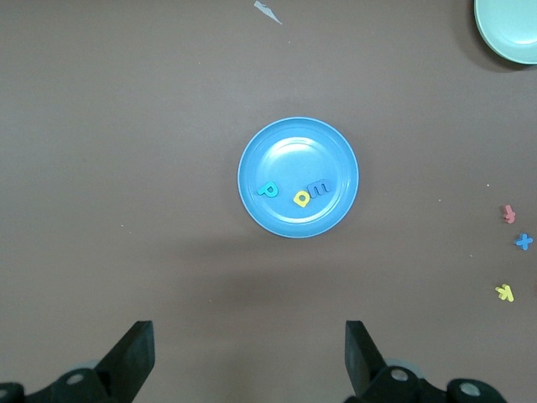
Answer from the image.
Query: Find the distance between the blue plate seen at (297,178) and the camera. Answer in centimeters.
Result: I'd say 54.8 cm.
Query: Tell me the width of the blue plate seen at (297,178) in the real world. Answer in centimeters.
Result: I'd say 19.5 cm.
